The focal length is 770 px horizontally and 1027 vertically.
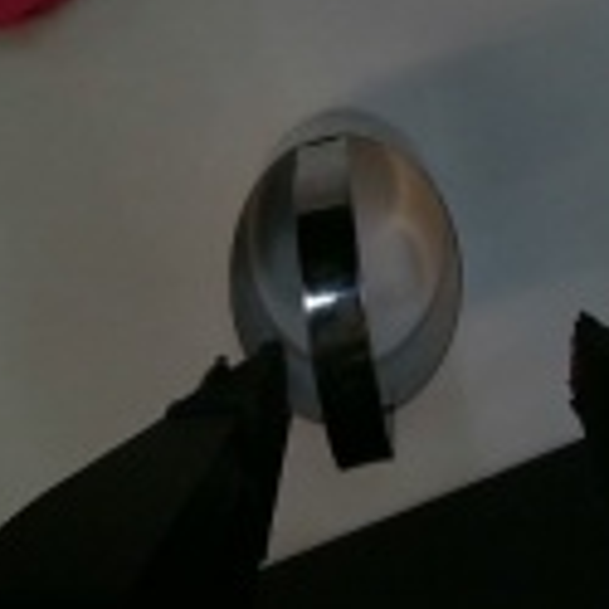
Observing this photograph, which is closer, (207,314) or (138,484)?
(138,484)

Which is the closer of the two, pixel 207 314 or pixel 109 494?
pixel 109 494

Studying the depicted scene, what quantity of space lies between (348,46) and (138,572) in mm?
141

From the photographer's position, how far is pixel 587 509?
0.717 feet

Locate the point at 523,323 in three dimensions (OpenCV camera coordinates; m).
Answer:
(0.061, 0.004, 0.208)

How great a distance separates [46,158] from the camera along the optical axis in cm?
21.0

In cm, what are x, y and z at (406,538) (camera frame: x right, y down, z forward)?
(3.0, 5.2, 22.4)

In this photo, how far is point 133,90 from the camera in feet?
0.67

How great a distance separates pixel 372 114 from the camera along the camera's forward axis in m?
0.20

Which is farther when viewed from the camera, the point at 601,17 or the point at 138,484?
the point at 601,17

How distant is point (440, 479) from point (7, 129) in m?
0.14

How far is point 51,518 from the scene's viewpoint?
90mm

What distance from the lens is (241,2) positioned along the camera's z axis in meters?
0.20

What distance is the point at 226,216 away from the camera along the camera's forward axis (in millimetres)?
209

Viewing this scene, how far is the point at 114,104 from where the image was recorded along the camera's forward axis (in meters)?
0.20

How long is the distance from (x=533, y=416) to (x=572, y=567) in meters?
0.04

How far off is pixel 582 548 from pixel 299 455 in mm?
87

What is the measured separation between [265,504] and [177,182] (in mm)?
95

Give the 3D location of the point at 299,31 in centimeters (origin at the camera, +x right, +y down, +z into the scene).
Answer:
(-0.1, -5.3, 19.8)

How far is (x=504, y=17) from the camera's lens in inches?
7.60

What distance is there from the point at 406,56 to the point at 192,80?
56 millimetres
